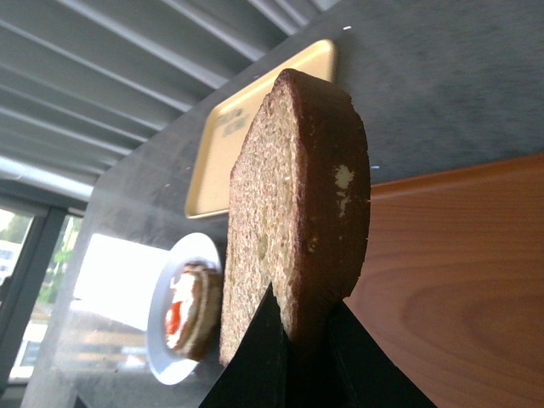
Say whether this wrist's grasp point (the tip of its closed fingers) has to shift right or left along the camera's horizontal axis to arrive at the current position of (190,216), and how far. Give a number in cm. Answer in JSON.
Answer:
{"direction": "left", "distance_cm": 14.8}

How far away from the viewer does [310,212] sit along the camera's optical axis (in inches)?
2.83

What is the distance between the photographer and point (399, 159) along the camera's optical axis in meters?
0.307

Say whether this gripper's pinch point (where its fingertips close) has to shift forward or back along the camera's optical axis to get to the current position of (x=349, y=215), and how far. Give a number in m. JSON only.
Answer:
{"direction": "back", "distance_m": 0.025}

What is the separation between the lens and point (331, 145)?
7.7 centimetres

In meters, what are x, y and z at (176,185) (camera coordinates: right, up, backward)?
(-0.197, 0.046, -0.698)

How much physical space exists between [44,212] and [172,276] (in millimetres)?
1338

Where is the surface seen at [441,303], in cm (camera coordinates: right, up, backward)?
(12.1, -6.8, -24.0)

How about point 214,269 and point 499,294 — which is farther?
point 214,269

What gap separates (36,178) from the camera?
1378 millimetres

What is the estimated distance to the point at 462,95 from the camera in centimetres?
28.1

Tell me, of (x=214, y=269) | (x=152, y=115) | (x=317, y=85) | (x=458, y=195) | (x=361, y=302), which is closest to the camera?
(x=317, y=85)

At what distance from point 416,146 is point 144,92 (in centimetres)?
63.9

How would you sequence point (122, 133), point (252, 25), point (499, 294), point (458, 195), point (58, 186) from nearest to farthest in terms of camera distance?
1. point (499, 294)
2. point (458, 195)
3. point (252, 25)
4. point (122, 133)
5. point (58, 186)

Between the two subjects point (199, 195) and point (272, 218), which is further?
point (199, 195)

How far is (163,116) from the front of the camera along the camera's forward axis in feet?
2.767

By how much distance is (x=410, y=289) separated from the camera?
0.260 m

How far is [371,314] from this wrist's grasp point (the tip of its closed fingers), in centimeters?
20.2

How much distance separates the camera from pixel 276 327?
73 millimetres

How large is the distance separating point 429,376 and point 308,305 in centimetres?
20.8

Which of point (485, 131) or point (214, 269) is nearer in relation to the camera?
point (485, 131)

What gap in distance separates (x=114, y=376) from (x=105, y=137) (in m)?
0.671

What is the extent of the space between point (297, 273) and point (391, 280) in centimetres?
22.6

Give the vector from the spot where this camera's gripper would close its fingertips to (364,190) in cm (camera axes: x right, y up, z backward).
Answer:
(1.3, 2.6, 2.3)

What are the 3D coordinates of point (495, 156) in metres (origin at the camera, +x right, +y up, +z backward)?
(0.163, 0.038, -0.246)

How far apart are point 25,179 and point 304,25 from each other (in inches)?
54.99

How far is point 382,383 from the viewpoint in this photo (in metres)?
0.060
